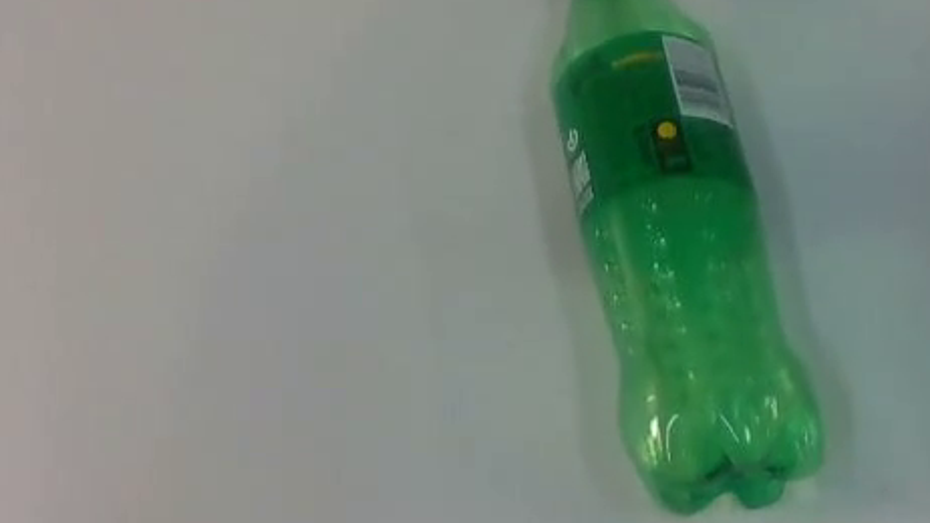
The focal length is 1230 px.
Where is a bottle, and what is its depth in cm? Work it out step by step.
Pixel: (717, 415)
Edge pixels: (583, 228), (749, 181)
Apparent size = √((749 - 583)² + (228 - 181)²) = 173 px
Actual size ≈ 5.6 cm
Depth = focal length · actual size / apparent size = 1230 · 5.6 / 173 = 39.8 cm
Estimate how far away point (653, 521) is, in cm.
40.1
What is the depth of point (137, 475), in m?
0.42
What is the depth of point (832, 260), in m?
0.44
